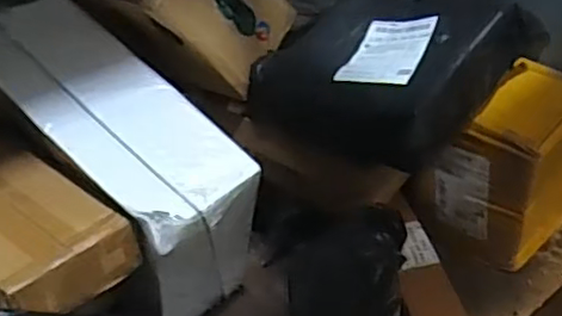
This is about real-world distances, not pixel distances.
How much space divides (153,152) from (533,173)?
38.8cm

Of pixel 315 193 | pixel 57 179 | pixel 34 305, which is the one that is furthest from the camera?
pixel 315 193

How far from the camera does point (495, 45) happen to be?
2.295 ft

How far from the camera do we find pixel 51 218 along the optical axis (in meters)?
0.636

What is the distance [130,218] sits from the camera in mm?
633

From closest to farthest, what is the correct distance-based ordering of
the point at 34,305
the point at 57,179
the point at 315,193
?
the point at 34,305
the point at 57,179
the point at 315,193

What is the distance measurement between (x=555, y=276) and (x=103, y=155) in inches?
20.75

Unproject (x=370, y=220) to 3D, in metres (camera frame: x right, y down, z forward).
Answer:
(0.095, 0.066, 0.721)

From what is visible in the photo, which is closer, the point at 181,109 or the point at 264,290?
the point at 181,109

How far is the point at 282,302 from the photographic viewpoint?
0.819 metres

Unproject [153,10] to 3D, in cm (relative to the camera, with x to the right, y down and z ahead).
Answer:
(-11.5, -13.5, 66.4)

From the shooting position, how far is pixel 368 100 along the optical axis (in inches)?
25.95

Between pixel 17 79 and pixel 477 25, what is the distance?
44.8 centimetres

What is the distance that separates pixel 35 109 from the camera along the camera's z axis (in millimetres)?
671

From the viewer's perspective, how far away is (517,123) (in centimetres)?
71.0

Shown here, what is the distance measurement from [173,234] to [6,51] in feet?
0.798

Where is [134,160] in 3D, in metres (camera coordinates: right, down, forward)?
(-0.132, 0.003, 0.650)

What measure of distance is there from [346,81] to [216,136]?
0.135 metres

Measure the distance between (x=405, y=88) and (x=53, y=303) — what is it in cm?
36.4

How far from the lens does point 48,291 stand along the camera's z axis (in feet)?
1.961

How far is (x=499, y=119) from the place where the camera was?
0.718 m

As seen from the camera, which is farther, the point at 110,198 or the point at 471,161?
the point at 471,161

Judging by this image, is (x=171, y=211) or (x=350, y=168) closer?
(x=171, y=211)
